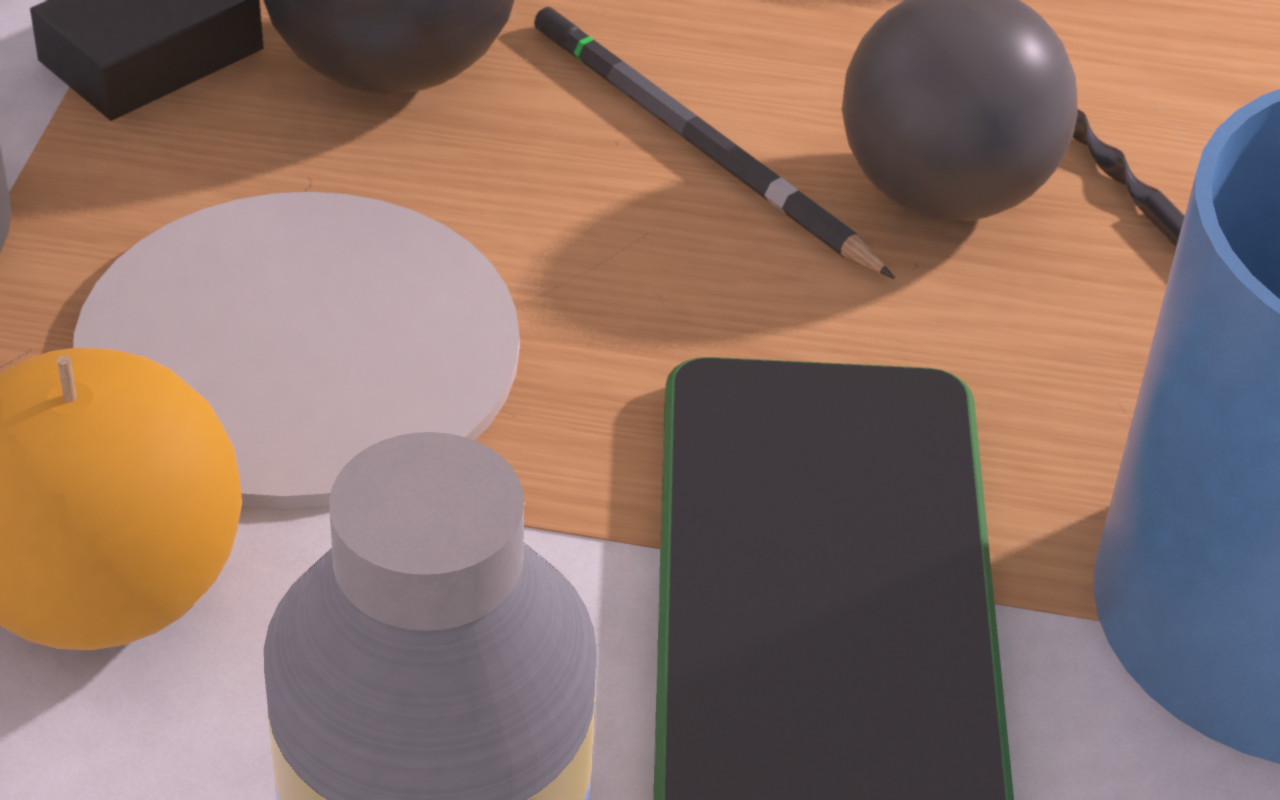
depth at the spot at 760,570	51.6cm
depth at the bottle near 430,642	38.1cm
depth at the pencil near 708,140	62.1cm
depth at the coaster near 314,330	56.8cm
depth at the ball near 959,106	57.2cm
